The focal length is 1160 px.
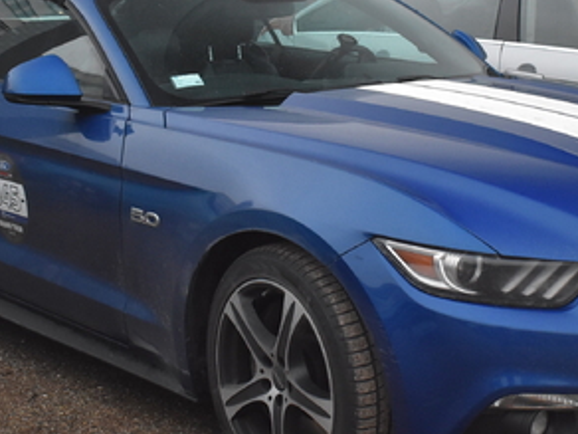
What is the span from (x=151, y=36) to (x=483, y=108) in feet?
3.59

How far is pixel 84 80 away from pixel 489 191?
1546mm

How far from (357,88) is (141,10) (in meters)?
0.76

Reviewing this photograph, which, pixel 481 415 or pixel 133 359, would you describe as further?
pixel 133 359

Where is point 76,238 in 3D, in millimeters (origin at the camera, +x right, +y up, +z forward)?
(-669, -68, 3711)

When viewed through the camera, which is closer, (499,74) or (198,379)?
(198,379)

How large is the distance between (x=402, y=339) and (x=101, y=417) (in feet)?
4.72

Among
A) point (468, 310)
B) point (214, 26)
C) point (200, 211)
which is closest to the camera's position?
point (468, 310)

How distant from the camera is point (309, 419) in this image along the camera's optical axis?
309 cm

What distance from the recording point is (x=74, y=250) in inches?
147

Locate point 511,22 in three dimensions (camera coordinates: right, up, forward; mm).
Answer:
(1126, 982, 5820)

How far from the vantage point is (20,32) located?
420cm

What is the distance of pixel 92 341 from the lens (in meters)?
3.82

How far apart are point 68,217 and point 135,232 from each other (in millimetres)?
362

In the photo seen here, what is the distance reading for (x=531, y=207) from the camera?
2.75 meters

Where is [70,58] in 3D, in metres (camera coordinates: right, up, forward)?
(-0.72, 0.52, 3.86)

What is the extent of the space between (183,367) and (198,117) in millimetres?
729

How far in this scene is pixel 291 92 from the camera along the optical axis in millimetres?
3662

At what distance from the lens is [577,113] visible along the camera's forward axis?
3.45m

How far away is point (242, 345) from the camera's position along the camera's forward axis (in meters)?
3.23

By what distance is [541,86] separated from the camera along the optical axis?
3933mm

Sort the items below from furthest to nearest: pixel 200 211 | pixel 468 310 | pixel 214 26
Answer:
pixel 214 26 > pixel 200 211 > pixel 468 310

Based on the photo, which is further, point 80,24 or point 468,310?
point 80,24
